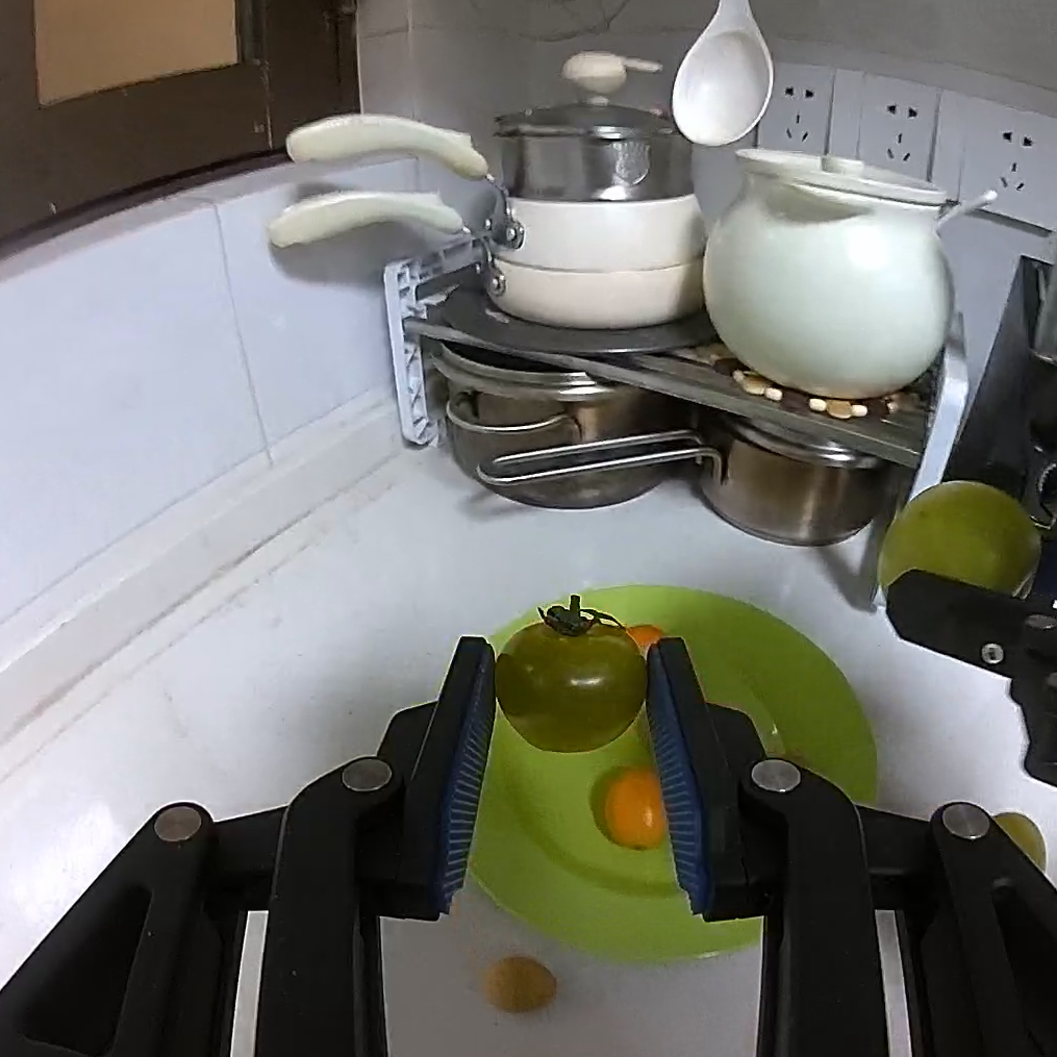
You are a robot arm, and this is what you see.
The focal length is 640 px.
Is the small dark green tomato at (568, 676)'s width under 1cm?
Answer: no
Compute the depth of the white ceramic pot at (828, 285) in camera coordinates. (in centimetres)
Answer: Close to 29.7cm.
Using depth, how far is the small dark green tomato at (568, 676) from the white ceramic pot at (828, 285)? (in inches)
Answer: ~10.5in
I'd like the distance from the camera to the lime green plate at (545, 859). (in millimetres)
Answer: Its depth is about 250mm.
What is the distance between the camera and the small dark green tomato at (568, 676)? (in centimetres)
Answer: Roughly 11.2cm.
